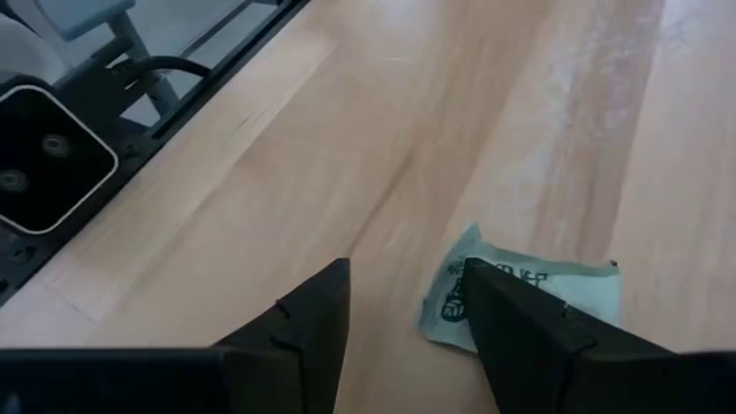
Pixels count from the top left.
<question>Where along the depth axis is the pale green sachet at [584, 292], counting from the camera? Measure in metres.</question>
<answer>0.103 m.</answer>
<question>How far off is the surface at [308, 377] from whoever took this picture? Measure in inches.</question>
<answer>2.5 in.</answer>
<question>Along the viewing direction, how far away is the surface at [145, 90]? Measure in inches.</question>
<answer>7.1 in.</answer>
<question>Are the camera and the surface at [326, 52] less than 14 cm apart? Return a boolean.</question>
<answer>False</answer>
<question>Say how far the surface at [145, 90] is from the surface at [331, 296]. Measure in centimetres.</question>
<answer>16.1 cm.</answer>
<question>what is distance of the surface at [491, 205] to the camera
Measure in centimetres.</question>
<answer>12.6 cm.</answer>
